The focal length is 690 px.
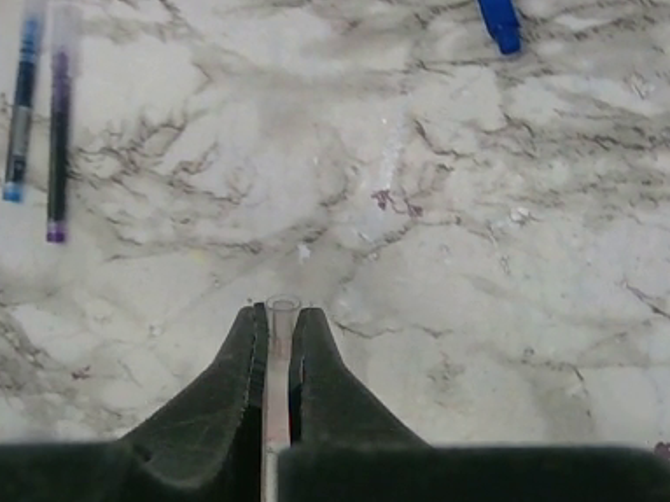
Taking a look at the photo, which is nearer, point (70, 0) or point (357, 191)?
point (357, 191)

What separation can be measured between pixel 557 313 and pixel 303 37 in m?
0.178

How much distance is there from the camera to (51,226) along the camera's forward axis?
15.41 inches

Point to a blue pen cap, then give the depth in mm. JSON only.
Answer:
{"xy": [497, 9], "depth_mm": 287}

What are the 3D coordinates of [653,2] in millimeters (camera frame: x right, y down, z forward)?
(127, -99, 272)

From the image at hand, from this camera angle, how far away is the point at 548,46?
288mm

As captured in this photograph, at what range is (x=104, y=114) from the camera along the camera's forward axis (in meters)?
0.388

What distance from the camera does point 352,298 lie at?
1.037ft

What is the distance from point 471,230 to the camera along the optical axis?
0.970 ft

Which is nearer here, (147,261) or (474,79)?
(474,79)

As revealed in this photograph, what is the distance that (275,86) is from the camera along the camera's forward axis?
34.2 centimetres

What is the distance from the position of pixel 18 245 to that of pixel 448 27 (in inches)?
11.05

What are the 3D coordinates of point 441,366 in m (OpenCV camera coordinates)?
(0.046, 0.049, 0.297)

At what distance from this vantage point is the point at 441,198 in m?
0.302

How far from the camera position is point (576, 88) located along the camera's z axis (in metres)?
0.282

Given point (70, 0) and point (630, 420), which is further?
point (70, 0)

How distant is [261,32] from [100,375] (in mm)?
203

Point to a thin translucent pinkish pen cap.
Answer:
[282, 313]

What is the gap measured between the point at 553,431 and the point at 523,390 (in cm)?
1.9
